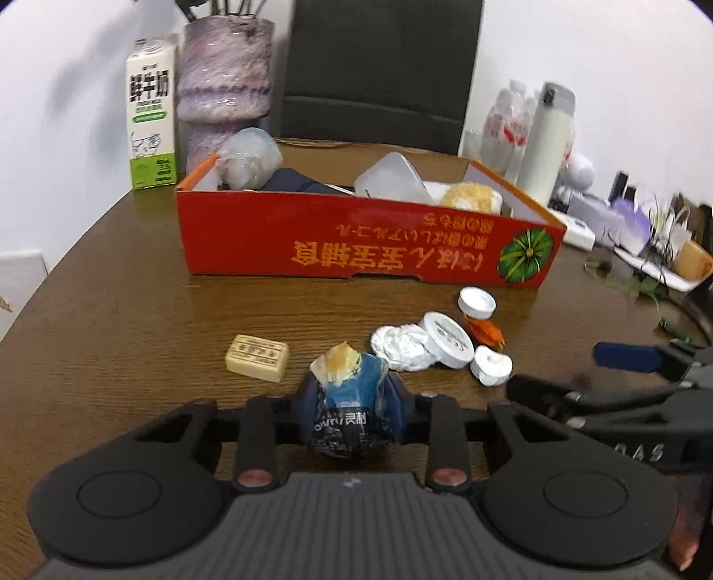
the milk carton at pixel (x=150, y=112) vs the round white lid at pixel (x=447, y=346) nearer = The round white lid
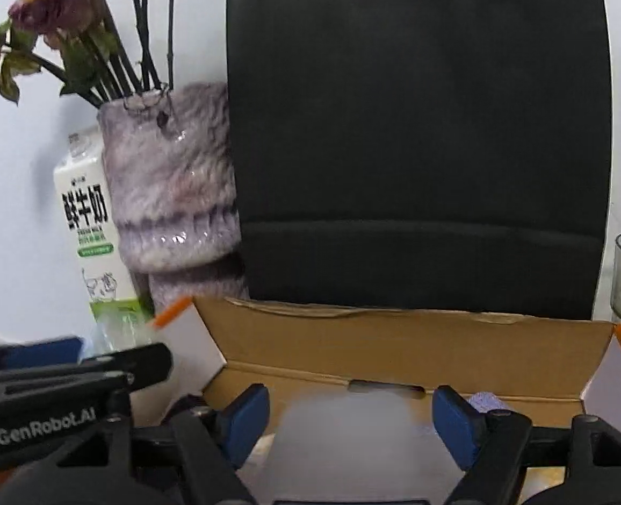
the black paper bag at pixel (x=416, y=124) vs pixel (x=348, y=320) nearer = The black paper bag at pixel (x=416, y=124)
